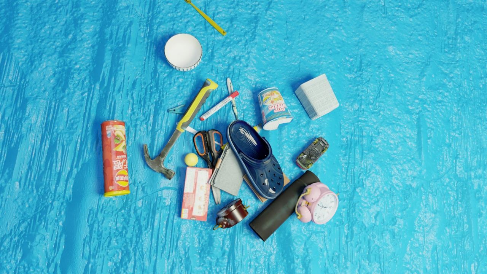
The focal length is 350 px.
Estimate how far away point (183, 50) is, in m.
1.066
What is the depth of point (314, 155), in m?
1.058
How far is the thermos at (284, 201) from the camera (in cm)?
103.3
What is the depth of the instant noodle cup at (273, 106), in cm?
108.0
